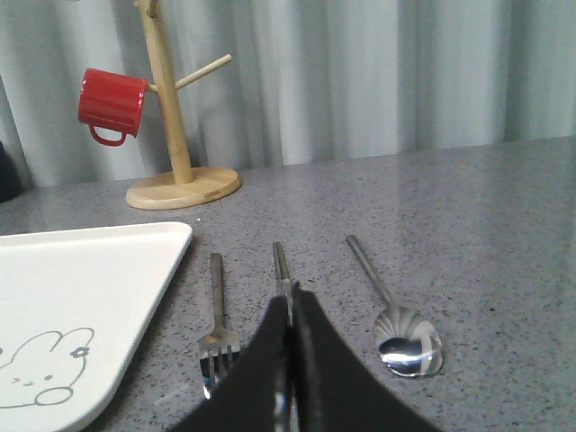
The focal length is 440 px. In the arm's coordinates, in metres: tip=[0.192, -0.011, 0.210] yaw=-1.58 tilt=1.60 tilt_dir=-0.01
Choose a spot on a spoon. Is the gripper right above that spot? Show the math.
Spoon: pixel (396, 315)
Where the gripper would land: below the image
Offset right in the image ≈ 0.056 m
Offset up in the image ≈ 0.150 m
Image right, in the arm's axes = (cos(yaw), sin(yaw)) = (cos(-1.58), sin(-1.58)) = (-0.009, -1.000)
Image up, in the arm's axes = (-sin(yaw), cos(yaw)) = (1.000, -0.009)
Move = offset right * image right + offset up * image up = 0.056 * (-0.009, -1.000) + 0.150 * (1.000, -0.009) = (0.149, -0.057) m
Target = tip + move = (0.192, -0.011) + (0.149, -0.057) = (0.341, -0.068) m
Distance to move = sqrt(0.149^2 + (-0.057)^2) = 0.160 m
Lined up (within 0.02 m)? 0.160 >= 0.02, so no
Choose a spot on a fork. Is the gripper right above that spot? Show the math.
Fork: pixel (217, 315)
Where the gripper would land: below the image
Offset right in the image ≈ -0.065 m
Offset up in the image ≈ 0.166 m
Image right, in the arm's axes = (cos(yaw), sin(yaw)) = (cos(-1.58), sin(-1.58)) = (-0.009, -1.000)
Image up, in the arm's axes = (-sin(yaw), cos(yaw)) = (1.000, -0.009)
Move = offset right * image right + offset up * image up = -0.065 * (-0.009, -1.000) + 0.166 * (1.000, -0.009) = (0.167, 0.064) m
Target = tip + move = (0.192, -0.011) + (0.167, 0.064) = (0.359, 0.053) m
Distance to move = sqrt(0.167^2 + 0.064^2) = 0.179 m
Lined up (within 0.02 m)? 0.179 >= 0.02, so no
